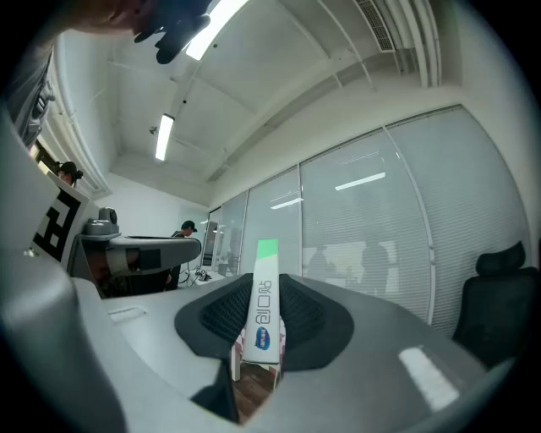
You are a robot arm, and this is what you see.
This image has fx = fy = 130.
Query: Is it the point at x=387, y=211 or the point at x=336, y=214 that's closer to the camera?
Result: The point at x=387, y=211
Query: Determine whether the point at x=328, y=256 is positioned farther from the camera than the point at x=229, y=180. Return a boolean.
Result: False
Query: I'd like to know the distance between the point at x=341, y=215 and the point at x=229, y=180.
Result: Approx. 2.65 m
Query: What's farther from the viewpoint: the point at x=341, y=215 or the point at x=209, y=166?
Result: The point at x=209, y=166
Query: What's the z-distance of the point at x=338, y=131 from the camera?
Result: Approx. 1.22 m
